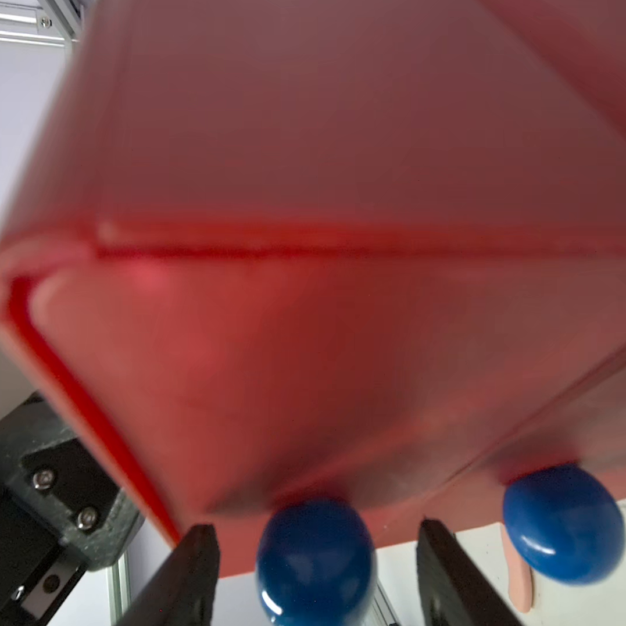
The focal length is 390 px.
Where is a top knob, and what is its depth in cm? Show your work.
Pixel: (313, 571)
Edges: (257, 582), (376, 565)
Span in pixels = sqrt((376 - 257)^2 + (582 - 565)^2) = 120 px
Physical span ≈ 2.8 cm
Distance = focal length * physical span / span in pixels = 390 * 2.8 / 120 = 9.1 cm
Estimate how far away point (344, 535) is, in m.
0.09
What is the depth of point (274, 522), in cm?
9.9
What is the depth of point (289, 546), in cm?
9.1
